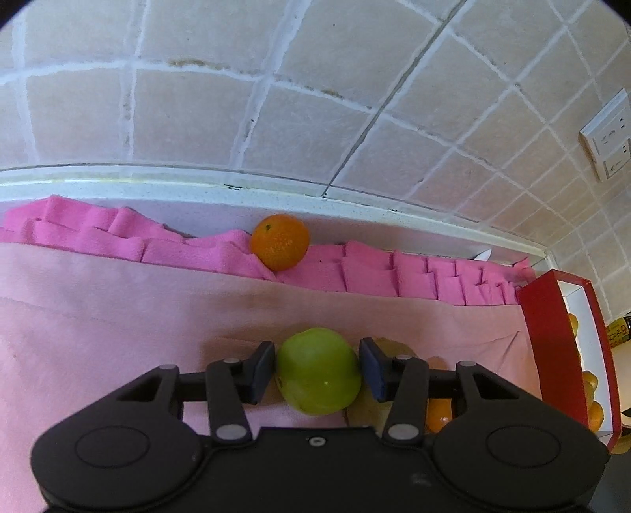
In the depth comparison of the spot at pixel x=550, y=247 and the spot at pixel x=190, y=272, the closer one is the spot at pixel x=190, y=272.
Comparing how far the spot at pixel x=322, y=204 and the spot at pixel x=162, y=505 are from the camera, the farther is the spot at pixel x=322, y=204.
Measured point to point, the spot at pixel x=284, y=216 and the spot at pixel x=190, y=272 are 7.9 cm apart.
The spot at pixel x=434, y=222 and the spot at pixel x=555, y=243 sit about 38.7 cm from each other.
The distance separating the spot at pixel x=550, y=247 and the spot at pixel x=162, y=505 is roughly 65.4 cm.
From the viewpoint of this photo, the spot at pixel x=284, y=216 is 20.5 cm away.
